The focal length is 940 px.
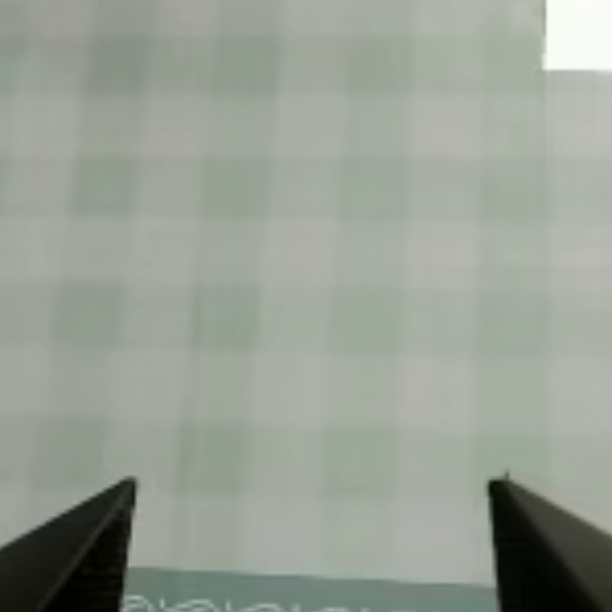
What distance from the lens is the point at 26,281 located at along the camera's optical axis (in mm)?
553

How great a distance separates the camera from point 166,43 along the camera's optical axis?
59.6cm

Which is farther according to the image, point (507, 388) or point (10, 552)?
point (507, 388)

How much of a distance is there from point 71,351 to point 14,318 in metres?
0.041

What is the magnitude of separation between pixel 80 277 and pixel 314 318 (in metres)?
0.140

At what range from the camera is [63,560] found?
0.151 metres

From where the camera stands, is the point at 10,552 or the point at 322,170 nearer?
the point at 10,552

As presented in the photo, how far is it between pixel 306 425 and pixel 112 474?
10.9 cm

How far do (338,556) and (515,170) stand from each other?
0.240 metres

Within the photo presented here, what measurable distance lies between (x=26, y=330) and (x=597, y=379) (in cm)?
32.2

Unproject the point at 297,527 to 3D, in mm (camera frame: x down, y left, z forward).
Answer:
(118, 4, 497)

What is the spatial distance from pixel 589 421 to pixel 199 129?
283mm

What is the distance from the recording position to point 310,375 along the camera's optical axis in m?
0.522

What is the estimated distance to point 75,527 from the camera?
0.539 ft

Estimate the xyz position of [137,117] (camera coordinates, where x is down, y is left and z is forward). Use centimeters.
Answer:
(-11.6, 10.3, 58.0)

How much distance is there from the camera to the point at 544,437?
1.641ft

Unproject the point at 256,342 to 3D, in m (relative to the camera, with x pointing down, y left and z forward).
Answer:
(0.021, 0.028, 0.530)

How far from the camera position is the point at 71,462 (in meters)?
0.519

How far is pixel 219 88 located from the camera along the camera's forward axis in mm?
582

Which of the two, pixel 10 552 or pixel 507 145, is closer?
pixel 10 552

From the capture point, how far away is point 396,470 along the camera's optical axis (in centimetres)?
50.2
